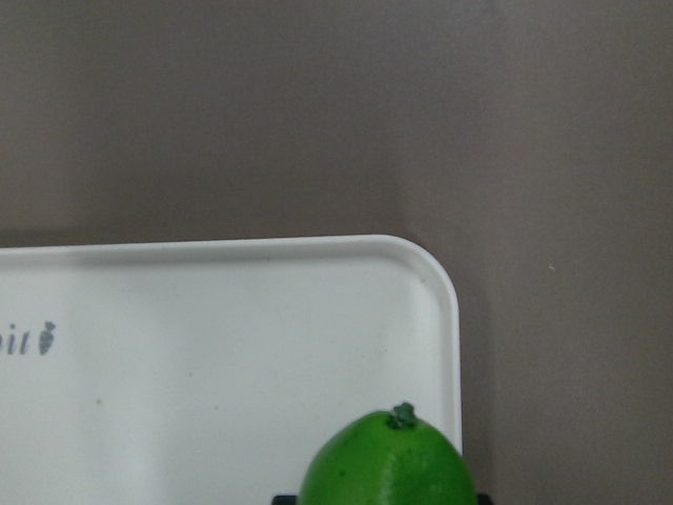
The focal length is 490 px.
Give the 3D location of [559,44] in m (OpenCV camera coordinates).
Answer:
(0.094, -0.088, 0.206)

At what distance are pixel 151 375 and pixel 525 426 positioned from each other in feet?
0.574

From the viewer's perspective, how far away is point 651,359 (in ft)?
0.708

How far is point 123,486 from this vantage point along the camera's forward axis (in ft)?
0.775

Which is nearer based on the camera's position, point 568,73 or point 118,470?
point 568,73

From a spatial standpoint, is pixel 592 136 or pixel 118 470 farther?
pixel 118 470

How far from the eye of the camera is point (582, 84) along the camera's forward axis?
0.207 meters

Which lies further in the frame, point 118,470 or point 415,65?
point 118,470

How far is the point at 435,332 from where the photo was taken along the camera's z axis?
218 mm

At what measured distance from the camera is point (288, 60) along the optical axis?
0.704 feet

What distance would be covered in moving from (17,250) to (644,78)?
0.938ft

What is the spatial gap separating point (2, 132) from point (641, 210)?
0.291 meters

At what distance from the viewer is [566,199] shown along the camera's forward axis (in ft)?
0.695

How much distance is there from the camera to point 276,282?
0.729 ft

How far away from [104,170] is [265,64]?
0.292ft

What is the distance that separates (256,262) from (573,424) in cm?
16.2

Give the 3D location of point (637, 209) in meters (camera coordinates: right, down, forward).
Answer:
(0.130, -0.018, 0.210)

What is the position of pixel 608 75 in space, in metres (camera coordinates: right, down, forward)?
(0.115, -0.075, 0.206)

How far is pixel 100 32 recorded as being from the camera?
21.9cm

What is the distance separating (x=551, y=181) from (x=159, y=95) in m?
0.179

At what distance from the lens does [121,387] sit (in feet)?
0.761
